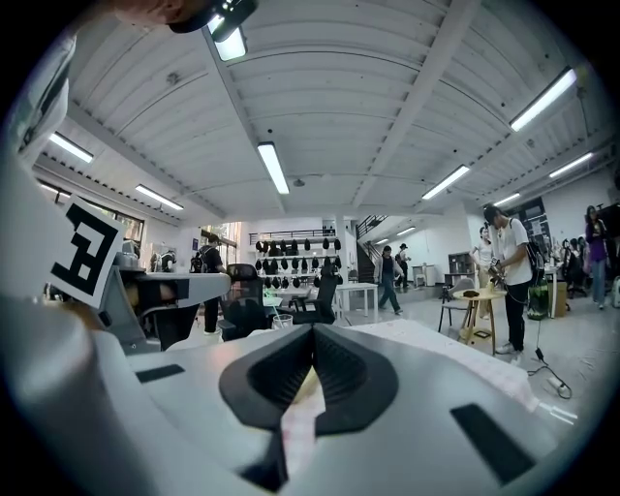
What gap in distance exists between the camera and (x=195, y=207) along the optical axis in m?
3.446

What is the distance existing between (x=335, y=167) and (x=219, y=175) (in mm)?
2234

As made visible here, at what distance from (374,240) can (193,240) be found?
6.759m

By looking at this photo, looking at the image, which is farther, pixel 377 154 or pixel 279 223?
pixel 279 223

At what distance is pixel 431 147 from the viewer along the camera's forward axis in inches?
67.68

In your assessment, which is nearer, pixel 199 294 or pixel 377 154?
pixel 199 294

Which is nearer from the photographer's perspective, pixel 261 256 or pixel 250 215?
pixel 261 256

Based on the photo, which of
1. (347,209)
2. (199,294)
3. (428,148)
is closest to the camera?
(199,294)

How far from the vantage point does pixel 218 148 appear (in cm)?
174.5

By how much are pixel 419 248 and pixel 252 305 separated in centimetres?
547.5

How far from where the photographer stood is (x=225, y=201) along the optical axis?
11.197 feet

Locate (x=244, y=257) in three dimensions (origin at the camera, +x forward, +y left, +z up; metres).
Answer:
(4.981, 2.400, -0.205)

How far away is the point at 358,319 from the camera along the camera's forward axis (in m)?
3.002

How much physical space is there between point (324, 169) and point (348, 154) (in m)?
0.541

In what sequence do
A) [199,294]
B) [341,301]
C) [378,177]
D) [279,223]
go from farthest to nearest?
[279,223] → [341,301] → [378,177] → [199,294]

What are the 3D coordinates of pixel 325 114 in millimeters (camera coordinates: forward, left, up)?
(1421, -163, 1687)

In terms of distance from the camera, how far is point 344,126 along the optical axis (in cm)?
159.3

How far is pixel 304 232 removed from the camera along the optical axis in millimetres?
5358

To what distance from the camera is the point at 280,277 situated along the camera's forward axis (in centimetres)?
333.4

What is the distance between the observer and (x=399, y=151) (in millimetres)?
1946

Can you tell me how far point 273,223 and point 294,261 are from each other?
8.140 feet

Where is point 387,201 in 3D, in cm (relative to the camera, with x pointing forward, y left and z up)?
(377.4, -212.6, 140.1)

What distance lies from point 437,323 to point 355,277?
292.4cm
